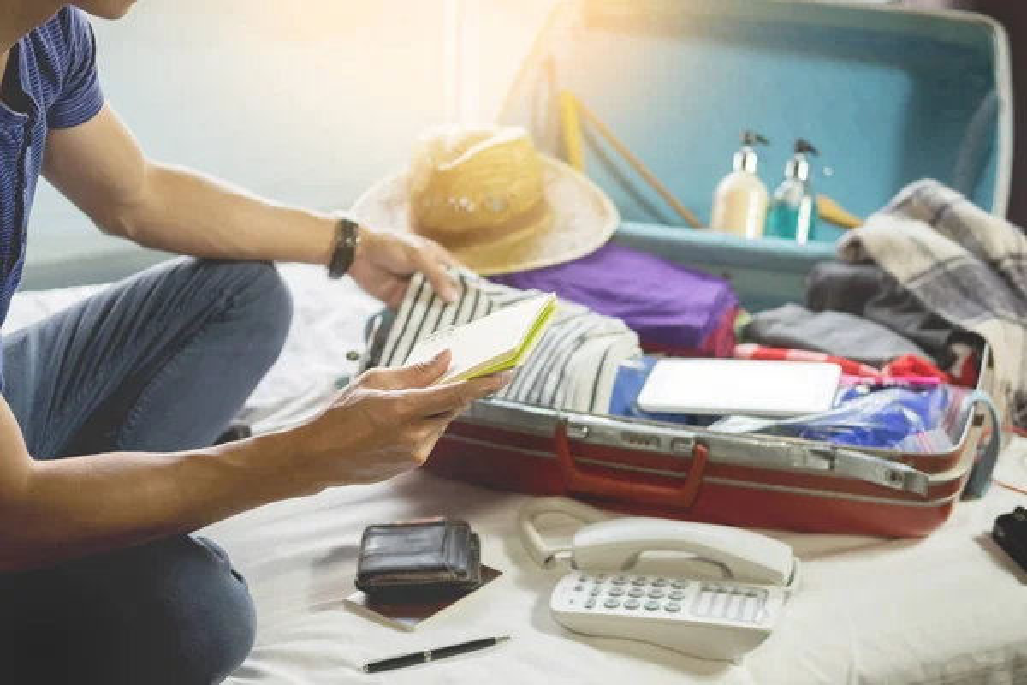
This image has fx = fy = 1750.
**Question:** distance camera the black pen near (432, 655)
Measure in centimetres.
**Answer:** around 152.5 centimetres

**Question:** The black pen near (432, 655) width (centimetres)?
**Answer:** around 0.9 centimetres

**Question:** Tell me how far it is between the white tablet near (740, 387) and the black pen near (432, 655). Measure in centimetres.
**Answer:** around 48.8 centimetres

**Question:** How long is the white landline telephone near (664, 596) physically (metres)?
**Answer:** around 0.236 metres

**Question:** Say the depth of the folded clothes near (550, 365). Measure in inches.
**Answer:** around 72.6 inches

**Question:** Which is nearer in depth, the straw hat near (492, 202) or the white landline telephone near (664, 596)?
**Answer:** the white landline telephone

